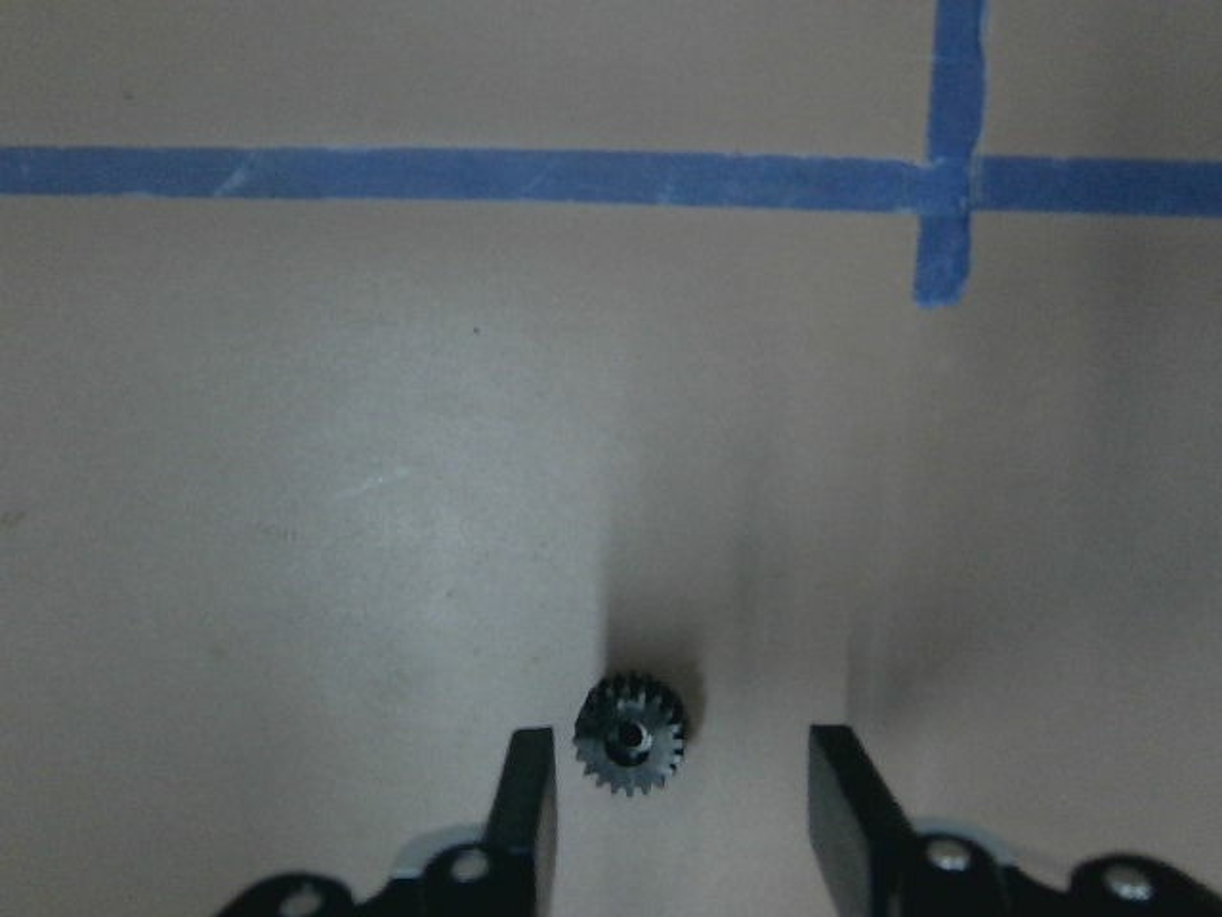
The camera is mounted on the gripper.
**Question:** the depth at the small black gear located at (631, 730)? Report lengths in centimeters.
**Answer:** 17.1 cm

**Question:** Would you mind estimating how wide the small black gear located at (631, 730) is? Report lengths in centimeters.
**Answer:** 2.1 cm

